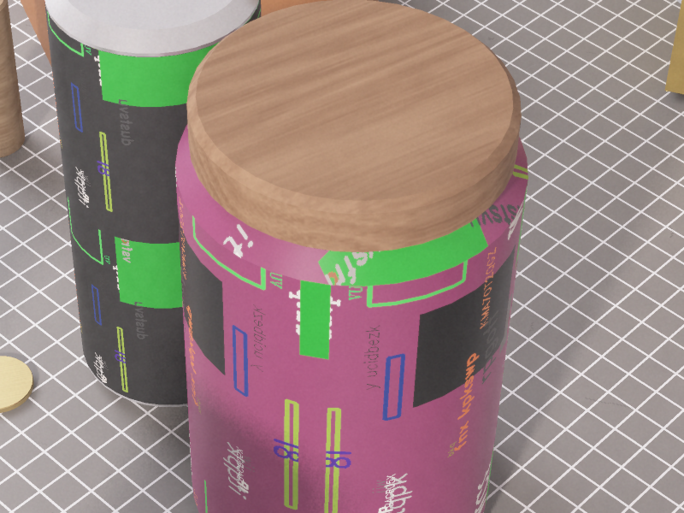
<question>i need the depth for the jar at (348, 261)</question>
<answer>15.3 inches.</answer>
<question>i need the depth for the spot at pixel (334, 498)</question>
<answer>17.3 inches.</answer>
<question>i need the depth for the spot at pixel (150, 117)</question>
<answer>17.4 inches.</answer>
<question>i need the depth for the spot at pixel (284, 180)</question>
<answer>15.1 inches.</answer>
